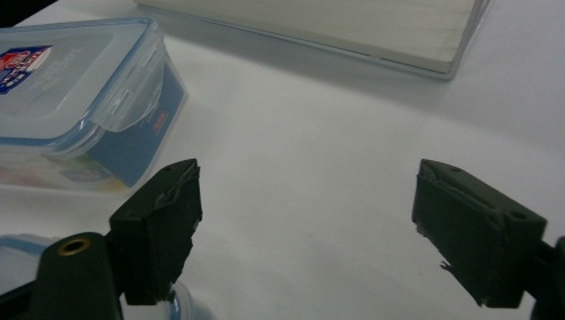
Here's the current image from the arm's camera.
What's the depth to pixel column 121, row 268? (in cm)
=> 6.7 centimetres
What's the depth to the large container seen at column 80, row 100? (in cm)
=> 16.5 centimetres
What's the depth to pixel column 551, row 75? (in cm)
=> 20.2 centimetres
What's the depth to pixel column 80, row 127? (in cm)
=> 15.4 centimetres
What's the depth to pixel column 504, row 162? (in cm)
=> 17.3 centimetres
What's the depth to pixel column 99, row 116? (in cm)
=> 16.1 centimetres
